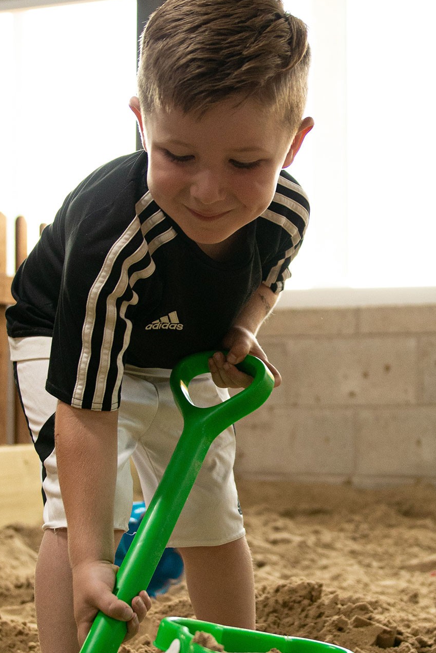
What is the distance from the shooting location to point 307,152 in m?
4.77

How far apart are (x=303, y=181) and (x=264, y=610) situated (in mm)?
2961

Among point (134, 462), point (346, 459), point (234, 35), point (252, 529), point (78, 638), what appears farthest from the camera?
point (346, 459)

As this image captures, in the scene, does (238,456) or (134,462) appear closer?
(134,462)

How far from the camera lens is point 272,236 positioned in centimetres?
164

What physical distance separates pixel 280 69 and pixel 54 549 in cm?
80

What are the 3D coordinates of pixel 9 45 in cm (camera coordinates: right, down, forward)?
(-108, -146, 545)

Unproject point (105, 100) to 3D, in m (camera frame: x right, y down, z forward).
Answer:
(-0.56, -1.13, 5.20)

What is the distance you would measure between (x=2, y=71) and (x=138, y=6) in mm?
1048

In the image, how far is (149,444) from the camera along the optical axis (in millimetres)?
1726

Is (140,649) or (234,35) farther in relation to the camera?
(140,649)

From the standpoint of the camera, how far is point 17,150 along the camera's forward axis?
5.41 meters

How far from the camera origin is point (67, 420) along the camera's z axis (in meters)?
1.42

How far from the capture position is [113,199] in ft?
4.66

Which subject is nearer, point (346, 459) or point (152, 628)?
point (152, 628)

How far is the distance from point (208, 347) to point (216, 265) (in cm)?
15

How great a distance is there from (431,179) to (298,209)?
3028 millimetres

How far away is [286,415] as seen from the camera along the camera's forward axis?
15.0 feet

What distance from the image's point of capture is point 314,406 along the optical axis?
454cm

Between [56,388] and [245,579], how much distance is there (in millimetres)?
512

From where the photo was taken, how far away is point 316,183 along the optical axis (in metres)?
4.74

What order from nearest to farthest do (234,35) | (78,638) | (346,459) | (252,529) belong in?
(234,35), (78,638), (252,529), (346,459)

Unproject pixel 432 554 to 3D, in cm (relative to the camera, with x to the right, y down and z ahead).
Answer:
(69, 74, 323)
